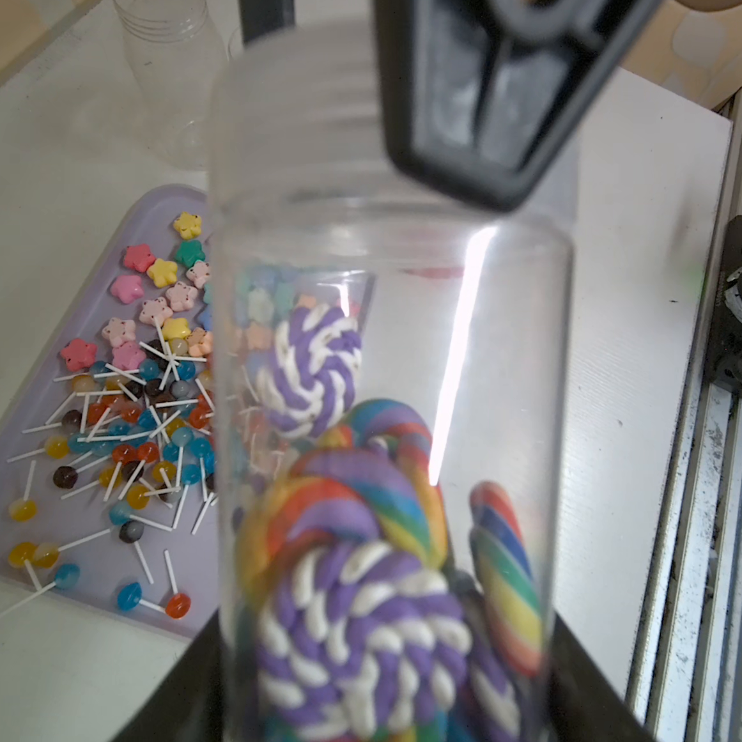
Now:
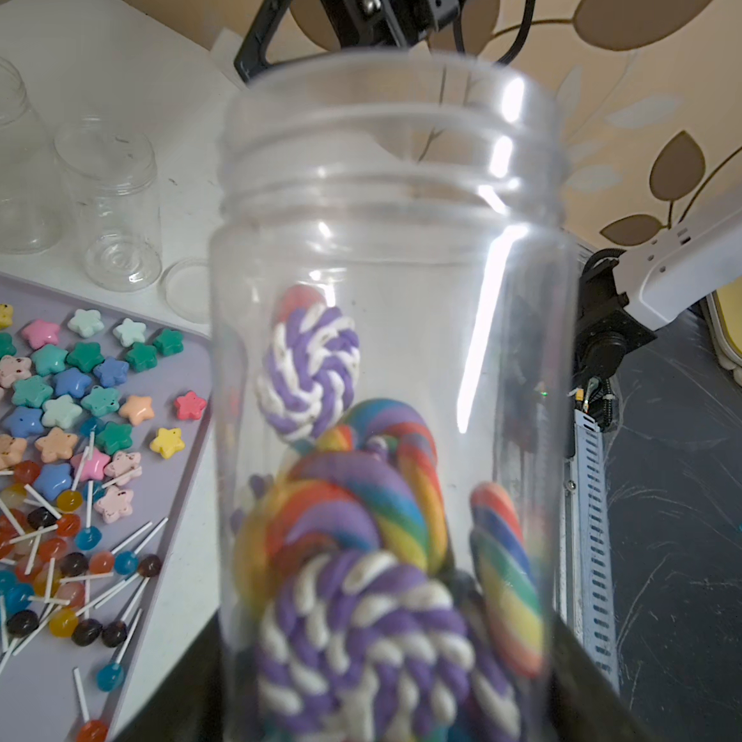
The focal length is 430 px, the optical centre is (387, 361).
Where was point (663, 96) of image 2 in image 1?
out of view
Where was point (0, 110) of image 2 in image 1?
[186, 22]
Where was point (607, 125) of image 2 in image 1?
out of view
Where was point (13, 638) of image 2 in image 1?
[210, 492]
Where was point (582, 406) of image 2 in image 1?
out of view
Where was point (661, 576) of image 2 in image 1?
out of view
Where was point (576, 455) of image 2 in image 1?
out of view
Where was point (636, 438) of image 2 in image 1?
out of view
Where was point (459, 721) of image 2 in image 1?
on the gripper
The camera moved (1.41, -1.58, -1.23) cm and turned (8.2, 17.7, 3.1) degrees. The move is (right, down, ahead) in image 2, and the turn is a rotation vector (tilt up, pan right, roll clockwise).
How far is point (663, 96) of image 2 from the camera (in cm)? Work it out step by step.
Match in image 1: out of view, so can't triangulate
Depth ≈ 55.8 cm
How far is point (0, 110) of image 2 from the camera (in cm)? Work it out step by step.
Match in image 1: (186, 22)
Lens distortion: small, but non-square pixels can throw off triangulation
Depth ≈ 28.3 cm
